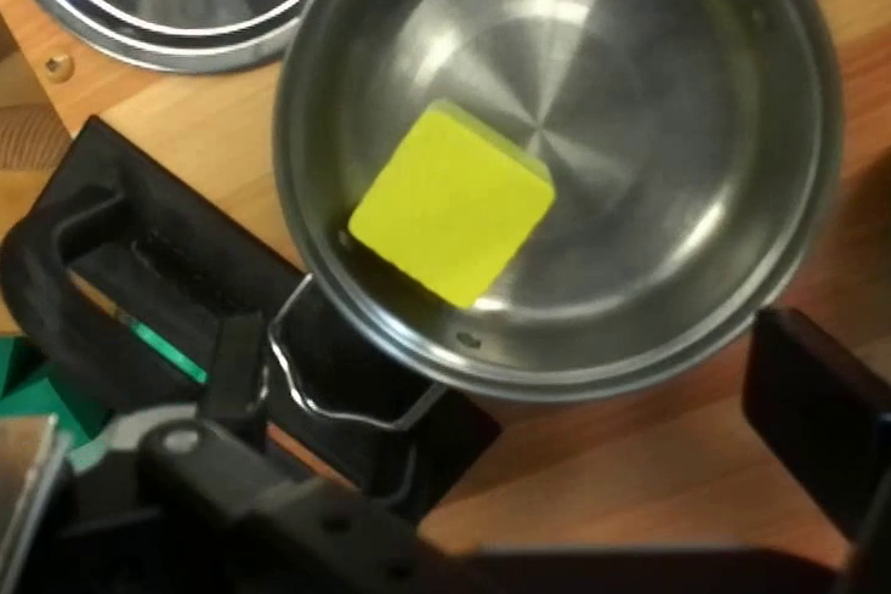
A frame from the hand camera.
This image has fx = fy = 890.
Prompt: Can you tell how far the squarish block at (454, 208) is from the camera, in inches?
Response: 7.5 in.

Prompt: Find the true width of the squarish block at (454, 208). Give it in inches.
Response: 1.3 in.

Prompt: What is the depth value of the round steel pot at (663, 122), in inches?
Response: 7.9 in.

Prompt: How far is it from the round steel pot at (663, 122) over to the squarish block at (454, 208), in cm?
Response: 5.4 cm.

